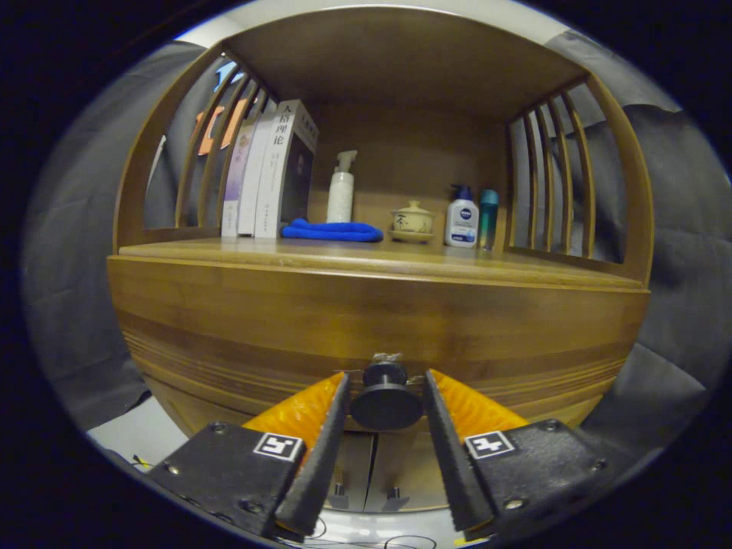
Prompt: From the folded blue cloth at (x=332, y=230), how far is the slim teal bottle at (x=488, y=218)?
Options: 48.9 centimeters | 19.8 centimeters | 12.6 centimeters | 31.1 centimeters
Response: 31.1 centimeters

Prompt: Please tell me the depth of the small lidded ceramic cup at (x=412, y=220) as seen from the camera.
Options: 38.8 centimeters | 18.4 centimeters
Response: 38.8 centimeters

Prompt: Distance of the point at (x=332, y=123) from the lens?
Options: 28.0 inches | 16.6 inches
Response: 16.6 inches

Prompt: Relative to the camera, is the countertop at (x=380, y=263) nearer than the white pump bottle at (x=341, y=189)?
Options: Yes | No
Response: Yes

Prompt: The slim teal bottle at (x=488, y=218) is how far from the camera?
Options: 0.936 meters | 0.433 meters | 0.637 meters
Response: 0.433 meters

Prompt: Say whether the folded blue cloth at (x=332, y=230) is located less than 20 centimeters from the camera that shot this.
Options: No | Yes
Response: No

